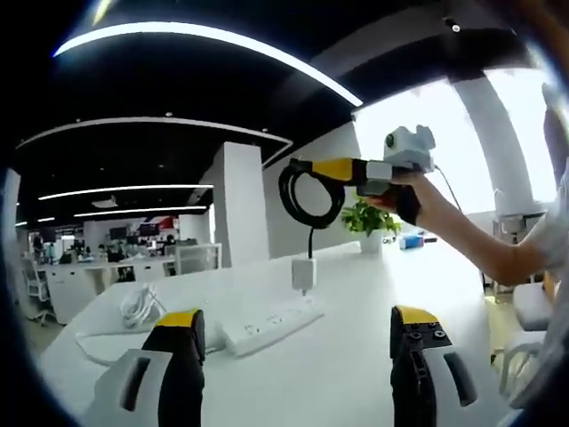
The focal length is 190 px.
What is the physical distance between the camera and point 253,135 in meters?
3.102

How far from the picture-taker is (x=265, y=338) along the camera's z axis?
24.3cm

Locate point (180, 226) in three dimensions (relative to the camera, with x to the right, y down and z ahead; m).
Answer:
(-3.131, 0.052, 4.591)

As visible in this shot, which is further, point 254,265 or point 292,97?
point 292,97

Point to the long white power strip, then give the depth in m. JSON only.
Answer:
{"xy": [271, 326], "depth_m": 0.261}

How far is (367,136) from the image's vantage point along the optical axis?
2.365 meters

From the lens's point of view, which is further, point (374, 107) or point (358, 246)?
point (374, 107)

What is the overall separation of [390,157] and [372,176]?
0.076 m

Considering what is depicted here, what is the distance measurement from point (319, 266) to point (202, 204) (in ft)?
16.627

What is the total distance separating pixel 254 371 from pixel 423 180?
1.116 feet

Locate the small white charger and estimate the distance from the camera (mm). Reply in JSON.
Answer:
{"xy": [303, 273], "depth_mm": 279}

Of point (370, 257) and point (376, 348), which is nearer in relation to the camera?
point (376, 348)

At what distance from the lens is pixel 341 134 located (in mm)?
2657

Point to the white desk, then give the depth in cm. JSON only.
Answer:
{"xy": [356, 355], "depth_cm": 19.2}

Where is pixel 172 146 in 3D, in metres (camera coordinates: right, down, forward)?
(-2.324, -1.498, 2.838)

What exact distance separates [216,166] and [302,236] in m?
2.131

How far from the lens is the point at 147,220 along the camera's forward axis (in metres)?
4.295

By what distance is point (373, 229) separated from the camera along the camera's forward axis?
95.9 centimetres

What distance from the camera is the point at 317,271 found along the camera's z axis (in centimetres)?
73.0

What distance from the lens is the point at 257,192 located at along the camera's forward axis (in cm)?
341.4
